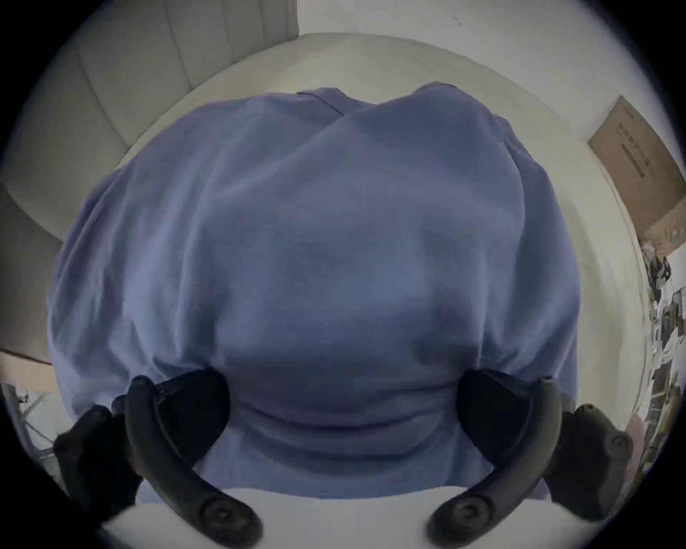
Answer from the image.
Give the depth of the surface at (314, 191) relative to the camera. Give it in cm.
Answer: 9
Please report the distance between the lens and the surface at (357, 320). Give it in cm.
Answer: 9
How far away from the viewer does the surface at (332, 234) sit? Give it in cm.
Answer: 9
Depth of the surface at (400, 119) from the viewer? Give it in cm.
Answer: 11
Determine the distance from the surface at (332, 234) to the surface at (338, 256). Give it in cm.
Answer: 1
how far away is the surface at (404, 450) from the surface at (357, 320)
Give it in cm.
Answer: 8
